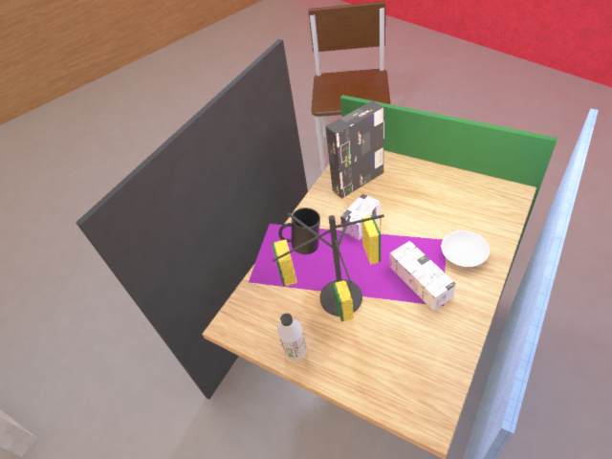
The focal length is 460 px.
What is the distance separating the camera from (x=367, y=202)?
148.8 centimetres

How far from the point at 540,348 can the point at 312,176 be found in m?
1.57

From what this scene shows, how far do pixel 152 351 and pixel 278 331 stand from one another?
4.130 feet

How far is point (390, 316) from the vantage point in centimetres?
128.5

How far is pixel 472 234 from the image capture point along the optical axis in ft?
4.60

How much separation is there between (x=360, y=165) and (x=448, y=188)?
322 mm

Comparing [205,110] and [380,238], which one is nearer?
[380,238]

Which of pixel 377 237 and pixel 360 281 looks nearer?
pixel 377 237

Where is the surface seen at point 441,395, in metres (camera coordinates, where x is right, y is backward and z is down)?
(0.334, -1.125, 0.410)

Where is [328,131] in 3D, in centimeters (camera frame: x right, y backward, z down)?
(7.1, -144.0, -31.0)

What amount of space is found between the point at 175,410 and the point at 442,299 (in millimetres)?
1316

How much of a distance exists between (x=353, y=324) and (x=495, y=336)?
1.04 m

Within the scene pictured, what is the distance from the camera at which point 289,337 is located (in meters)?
1.14

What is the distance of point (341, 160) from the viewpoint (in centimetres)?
149.4

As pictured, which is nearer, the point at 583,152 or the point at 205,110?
the point at 583,152

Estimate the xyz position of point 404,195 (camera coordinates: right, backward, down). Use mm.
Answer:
(346, -1591, -119)

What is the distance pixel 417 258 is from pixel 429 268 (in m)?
0.05

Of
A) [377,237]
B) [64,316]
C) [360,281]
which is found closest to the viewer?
[377,237]

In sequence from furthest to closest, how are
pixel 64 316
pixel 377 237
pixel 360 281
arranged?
pixel 64 316 > pixel 360 281 > pixel 377 237

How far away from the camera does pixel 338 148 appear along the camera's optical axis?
57.22 inches

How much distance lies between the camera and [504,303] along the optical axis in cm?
211.6

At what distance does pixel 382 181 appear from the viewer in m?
1.65

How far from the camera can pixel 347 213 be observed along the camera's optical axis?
146.5 centimetres
